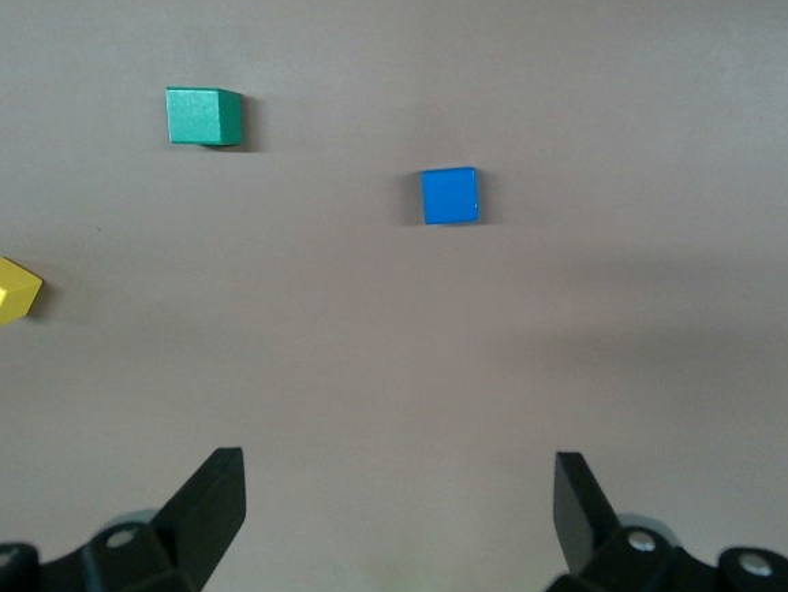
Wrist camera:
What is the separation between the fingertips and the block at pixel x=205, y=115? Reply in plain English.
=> The gap is 42.2 cm.
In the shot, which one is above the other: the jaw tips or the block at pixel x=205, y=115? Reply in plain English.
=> The block at pixel x=205, y=115 appears above the jaw tips in the shot.
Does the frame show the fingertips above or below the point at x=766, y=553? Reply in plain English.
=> In the frame, the fingertips are above the point at x=766, y=553.
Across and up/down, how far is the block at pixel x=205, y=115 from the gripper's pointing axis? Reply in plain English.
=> Move 19.8 cm to the left and 16.3 cm up.
